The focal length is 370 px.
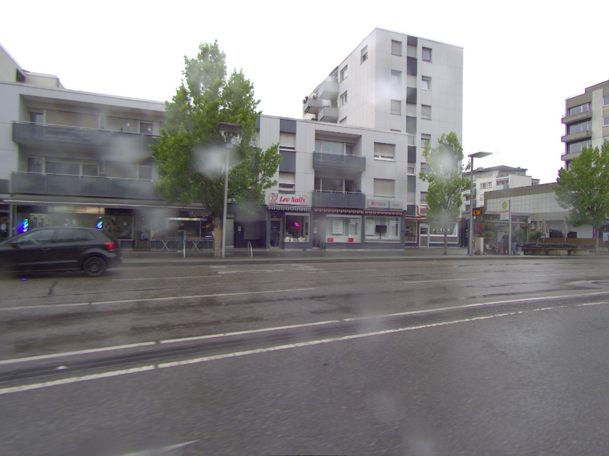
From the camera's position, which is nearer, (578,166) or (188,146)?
(188,146)

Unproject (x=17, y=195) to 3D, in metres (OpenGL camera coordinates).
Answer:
(-15.14, 1.66, -20.03)

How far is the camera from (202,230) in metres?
25.1

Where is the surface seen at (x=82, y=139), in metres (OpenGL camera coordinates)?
(-13.13, 5.03, -22.40)

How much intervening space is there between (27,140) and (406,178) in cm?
2969

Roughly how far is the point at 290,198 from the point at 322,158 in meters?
3.74

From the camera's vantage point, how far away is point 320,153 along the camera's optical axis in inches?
1081

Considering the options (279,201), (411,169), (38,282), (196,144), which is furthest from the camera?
(411,169)

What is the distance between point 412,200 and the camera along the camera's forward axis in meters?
36.3

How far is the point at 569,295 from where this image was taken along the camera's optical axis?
26.9 ft

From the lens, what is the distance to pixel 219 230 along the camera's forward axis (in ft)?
68.1

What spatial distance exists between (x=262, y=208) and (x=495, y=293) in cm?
2047

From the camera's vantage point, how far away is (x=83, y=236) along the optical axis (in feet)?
35.1

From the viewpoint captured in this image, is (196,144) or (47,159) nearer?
(196,144)

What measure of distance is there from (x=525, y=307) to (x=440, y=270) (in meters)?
5.59

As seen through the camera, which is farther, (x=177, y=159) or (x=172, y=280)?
(x=177, y=159)

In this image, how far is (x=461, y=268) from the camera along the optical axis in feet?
44.5

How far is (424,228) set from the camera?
3704cm

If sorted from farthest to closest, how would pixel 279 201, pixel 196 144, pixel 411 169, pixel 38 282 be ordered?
pixel 411 169, pixel 279 201, pixel 196 144, pixel 38 282

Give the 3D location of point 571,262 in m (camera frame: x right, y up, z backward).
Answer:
(12.02, -1.51, -16.67)

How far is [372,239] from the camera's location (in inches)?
1152

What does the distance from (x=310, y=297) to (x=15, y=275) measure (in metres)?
19.9

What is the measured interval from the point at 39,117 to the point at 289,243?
1848 cm
